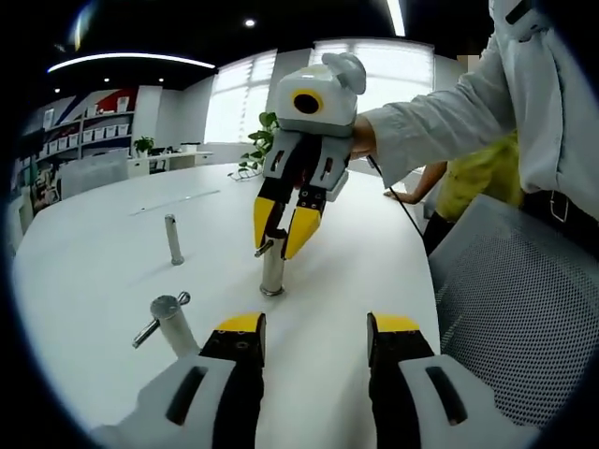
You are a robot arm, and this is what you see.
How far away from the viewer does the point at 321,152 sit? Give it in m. Depth: 0.184 metres.
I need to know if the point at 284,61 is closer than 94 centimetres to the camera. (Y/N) N
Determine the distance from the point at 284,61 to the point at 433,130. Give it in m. About 3.278 metres.
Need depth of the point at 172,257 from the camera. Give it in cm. Roughly 20.3 centimetres from the viewpoint.
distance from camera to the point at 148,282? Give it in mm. 163 millimetres or so.
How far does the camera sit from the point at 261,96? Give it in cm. Approximately 267.1 centimetres.
